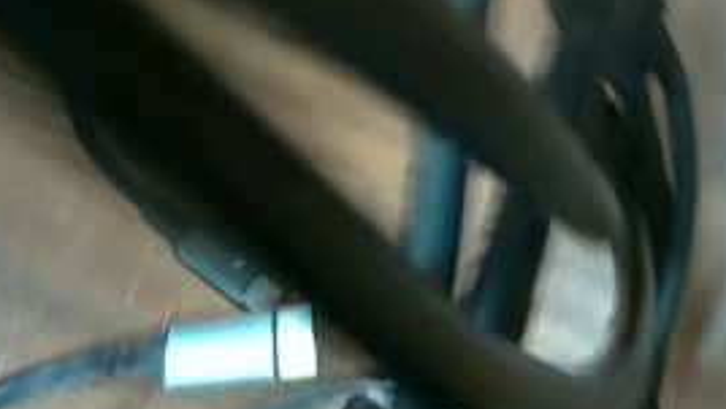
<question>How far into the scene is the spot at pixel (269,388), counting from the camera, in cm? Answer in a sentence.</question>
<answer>The z-distance from the camera to the spot at pixel (269,388) is 20.2 centimetres.</answer>
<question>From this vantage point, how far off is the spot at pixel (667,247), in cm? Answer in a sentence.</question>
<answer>The range from the camera to the spot at pixel (667,247) is 16.2 centimetres.</answer>
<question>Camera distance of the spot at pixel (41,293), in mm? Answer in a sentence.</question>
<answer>The camera is separated from the spot at pixel (41,293) by 239 millimetres.</answer>
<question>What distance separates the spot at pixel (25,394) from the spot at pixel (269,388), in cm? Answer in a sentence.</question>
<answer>The direct distance between the spot at pixel (25,394) and the spot at pixel (269,388) works out to 7.5 centimetres.</answer>
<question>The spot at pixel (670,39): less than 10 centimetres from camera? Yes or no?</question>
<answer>No</answer>
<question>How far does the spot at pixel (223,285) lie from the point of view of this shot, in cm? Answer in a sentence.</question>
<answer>The camera sees the spot at pixel (223,285) at a depth of 21.2 centimetres.</answer>
